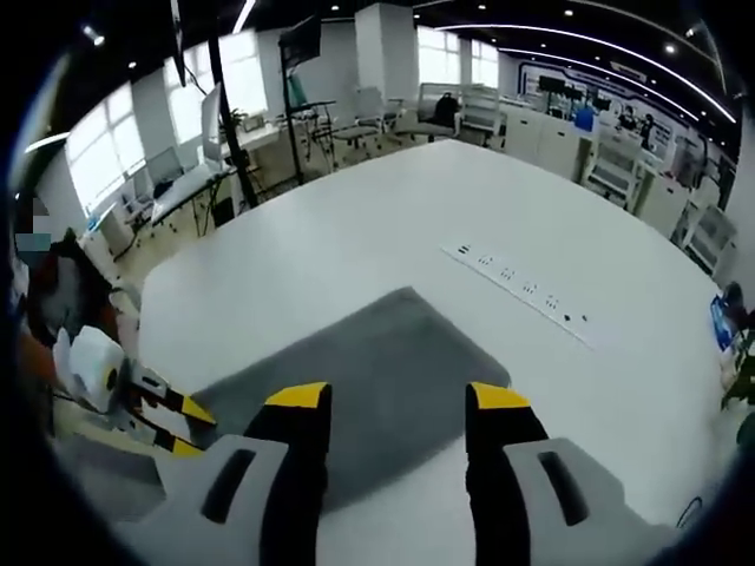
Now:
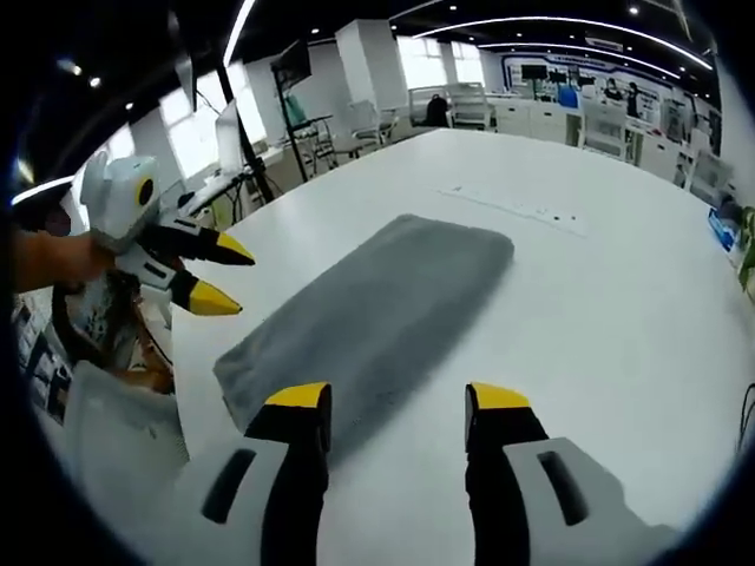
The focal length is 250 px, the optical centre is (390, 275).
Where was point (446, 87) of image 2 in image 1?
[459, 86]
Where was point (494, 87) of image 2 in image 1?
[507, 92]
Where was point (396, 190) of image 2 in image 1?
[391, 233]
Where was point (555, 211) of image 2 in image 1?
[565, 308]
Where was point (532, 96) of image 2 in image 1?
[545, 108]
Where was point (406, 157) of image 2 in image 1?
[407, 176]
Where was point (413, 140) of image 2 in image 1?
[416, 151]
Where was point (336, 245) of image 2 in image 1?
[311, 313]
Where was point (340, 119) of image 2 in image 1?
[344, 102]
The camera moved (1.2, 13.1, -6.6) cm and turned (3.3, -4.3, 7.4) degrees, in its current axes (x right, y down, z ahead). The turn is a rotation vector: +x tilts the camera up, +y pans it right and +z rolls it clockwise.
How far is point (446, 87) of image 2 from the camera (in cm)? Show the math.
Match in image 1: (459, 86)
Lens distortion: too large to triangulate
Depth by eye: about 224.8 cm
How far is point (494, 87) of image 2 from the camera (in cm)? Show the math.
Match in image 1: (507, 92)
Lens distortion: too large to triangulate
Depth by eye: about 488.5 cm
